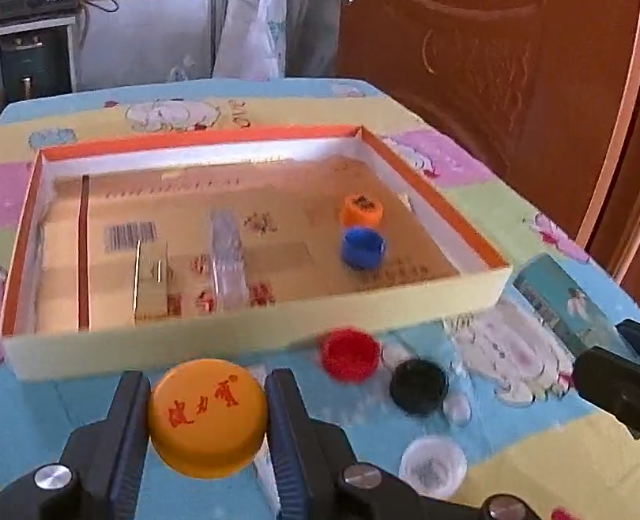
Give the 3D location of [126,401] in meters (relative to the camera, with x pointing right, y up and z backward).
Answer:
(-0.042, -0.032, -0.098)

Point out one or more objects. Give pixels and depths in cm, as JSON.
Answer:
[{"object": "orange bottle cap", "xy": [207, 416], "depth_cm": 10.7}]

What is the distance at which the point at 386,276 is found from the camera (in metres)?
0.325

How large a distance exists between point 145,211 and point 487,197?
12.31 inches

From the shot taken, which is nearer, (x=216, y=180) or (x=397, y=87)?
(x=216, y=180)

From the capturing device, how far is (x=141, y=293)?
267mm

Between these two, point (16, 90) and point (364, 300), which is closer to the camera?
point (364, 300)

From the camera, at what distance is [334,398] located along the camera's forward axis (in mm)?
237

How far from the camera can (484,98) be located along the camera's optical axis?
0.802 m

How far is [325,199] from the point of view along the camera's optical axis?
0.386 metres

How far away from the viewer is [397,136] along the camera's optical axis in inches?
21.53

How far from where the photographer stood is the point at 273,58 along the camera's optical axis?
60.60 inches

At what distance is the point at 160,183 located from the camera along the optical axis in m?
0.378

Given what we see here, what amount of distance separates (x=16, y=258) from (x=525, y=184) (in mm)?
749

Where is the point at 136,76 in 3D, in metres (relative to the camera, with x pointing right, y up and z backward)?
(-0.812, 0.854, -1.997)

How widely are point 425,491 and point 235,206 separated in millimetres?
243

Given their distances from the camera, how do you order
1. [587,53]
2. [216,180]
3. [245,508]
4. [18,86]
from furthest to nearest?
[18,86] → [587,53] → [216,180] → [245,508]

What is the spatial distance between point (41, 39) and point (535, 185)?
65.51 inches
